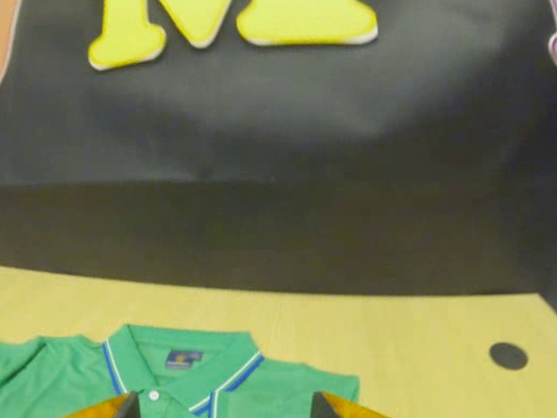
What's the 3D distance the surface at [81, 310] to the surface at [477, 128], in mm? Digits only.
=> 552
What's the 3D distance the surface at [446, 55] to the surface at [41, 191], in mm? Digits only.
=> 561
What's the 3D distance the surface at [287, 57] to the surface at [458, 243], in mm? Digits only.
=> 313
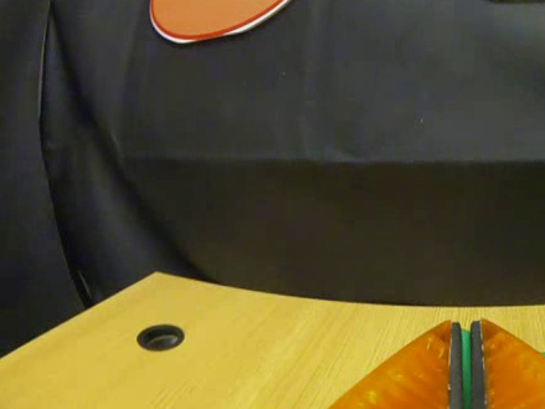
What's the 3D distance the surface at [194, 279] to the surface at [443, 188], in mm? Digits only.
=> 361
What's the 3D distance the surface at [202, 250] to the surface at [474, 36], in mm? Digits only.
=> 404
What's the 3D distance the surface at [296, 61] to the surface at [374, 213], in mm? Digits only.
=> 182
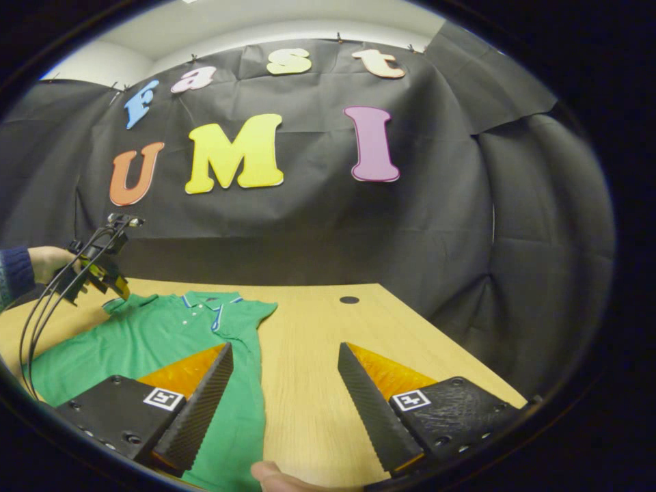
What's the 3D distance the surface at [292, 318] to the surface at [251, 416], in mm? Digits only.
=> 284
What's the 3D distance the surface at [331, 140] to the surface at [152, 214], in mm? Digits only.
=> 693
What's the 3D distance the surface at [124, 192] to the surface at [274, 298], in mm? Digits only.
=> 800
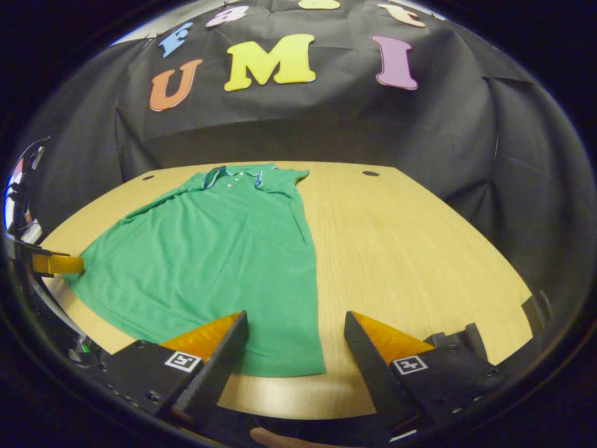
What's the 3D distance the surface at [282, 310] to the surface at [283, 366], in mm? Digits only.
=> 62
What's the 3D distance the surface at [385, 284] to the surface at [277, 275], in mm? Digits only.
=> 121
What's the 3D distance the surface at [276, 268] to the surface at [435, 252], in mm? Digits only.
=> 222
